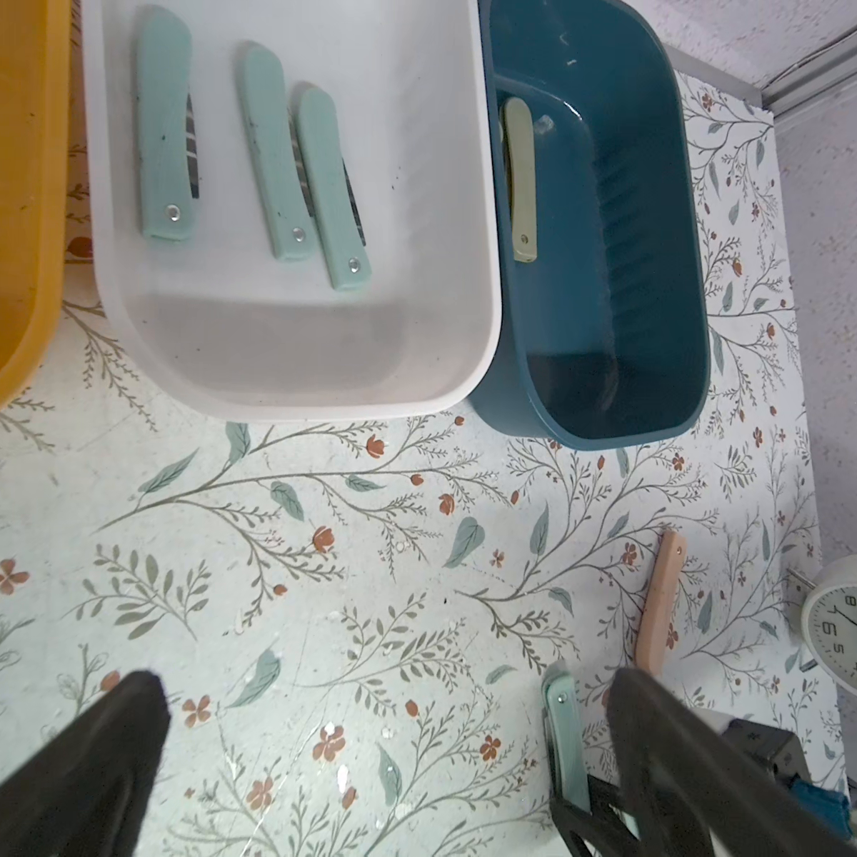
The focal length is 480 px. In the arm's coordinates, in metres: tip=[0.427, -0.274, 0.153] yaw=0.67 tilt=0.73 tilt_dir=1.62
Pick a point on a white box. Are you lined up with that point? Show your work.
White box: at (281, 356)
Going straight down, the gripper lands at: (253, 574)
Gap right in the image ~ 0.009 m
Gap up in the image ~ 0.096 m
Image right, in the arm's axes = (cos(yaw), sin(yaw)) = (cos(0.67), sin(0.67)) = (0.784, 0.621)
Image up, in the arm's axes = (-sin(yaw), cos(yaw)) = (-0.621, 0.784)
Move = gap right * image right + gap up * image up = 0.009 * (0.784, 0.621) + 0.096 * (-0.621, 0.784) = (-0.053, 0.081) m
Target = tip + move = (0.427, -0.274) + (-0.053, 0.081) = (0.374, -0.193) m
Length of the move = sqrt((-0.053)**2 + 0.081**2) = 0.097 m
Lined up (within 0.02 m)? 0.097 >= 0.02, so no
